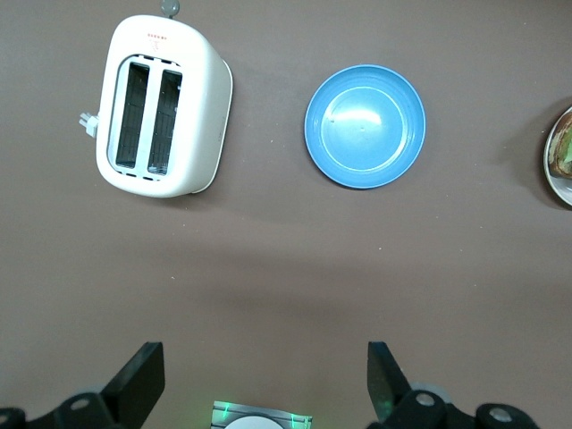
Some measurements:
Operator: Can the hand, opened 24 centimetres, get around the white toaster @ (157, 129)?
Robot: yes
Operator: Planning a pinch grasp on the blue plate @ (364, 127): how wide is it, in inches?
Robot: 7.7 inches
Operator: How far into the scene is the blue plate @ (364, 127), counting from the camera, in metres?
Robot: 0.581 metres
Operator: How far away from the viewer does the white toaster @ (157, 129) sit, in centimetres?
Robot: 45.2 centimetres
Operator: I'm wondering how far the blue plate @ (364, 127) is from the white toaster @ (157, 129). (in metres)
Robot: 0.327 metres
